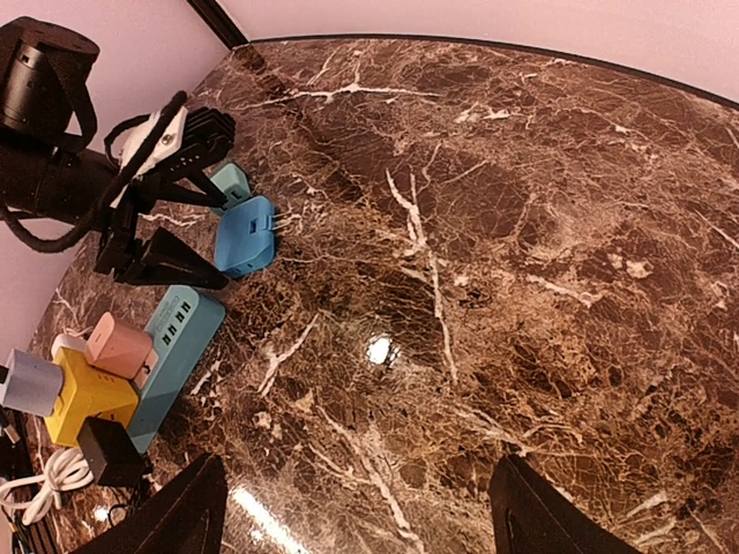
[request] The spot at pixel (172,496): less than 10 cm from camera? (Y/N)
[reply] Y
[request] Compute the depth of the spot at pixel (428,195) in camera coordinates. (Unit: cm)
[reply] roughly 27.4 cm
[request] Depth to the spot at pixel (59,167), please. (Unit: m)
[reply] roughly 0.203 m
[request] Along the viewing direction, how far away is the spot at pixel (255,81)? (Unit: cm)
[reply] roughly 47.5 cm
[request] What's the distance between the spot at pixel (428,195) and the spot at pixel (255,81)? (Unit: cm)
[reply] roughly 34.3 cm
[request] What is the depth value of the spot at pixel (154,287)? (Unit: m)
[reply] roughly 0.376 m
